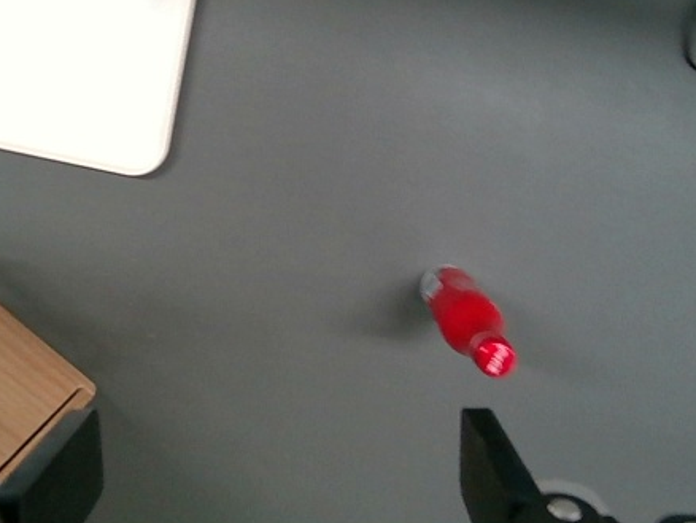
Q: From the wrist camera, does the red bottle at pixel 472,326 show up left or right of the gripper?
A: The answer is right.
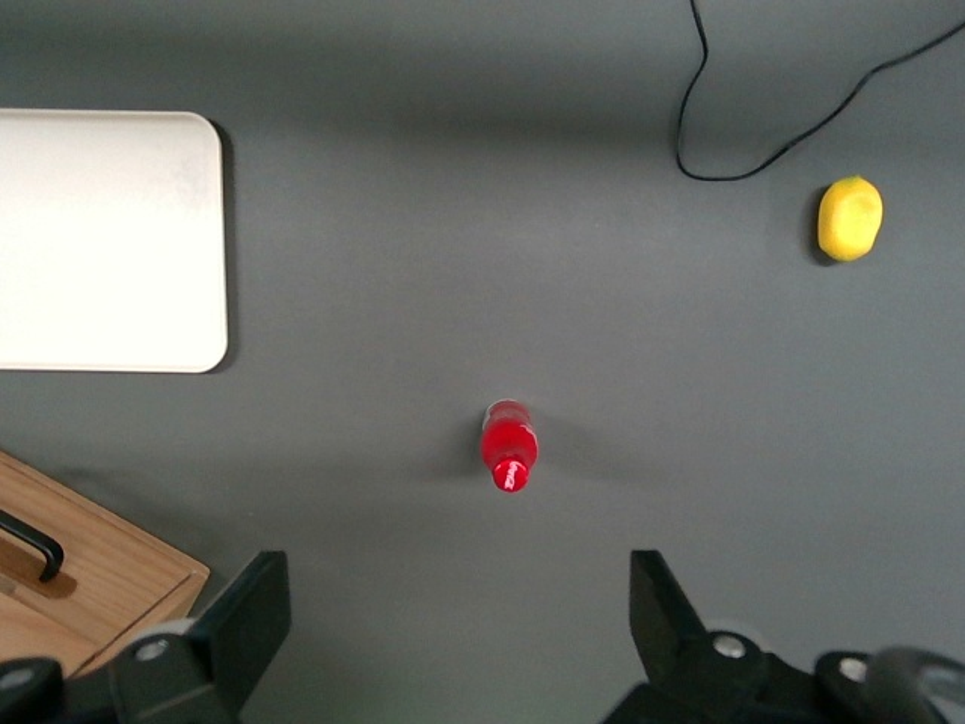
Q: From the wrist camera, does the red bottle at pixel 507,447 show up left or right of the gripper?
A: The answer is right.
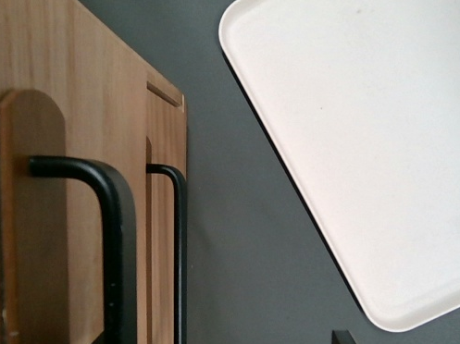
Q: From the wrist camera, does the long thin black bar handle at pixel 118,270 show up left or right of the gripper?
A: The answer is left.
